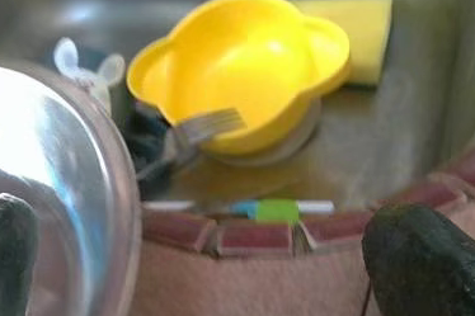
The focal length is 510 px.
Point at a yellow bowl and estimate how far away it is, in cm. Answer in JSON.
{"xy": [247, 52], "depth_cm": 35.6}
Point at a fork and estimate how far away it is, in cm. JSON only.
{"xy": [182, 141], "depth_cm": 33.3}
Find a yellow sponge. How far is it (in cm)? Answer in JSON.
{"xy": [365, 15], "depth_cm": 38.5}
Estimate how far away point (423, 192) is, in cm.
13.0
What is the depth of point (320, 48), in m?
0.321
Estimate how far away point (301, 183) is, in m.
0.348
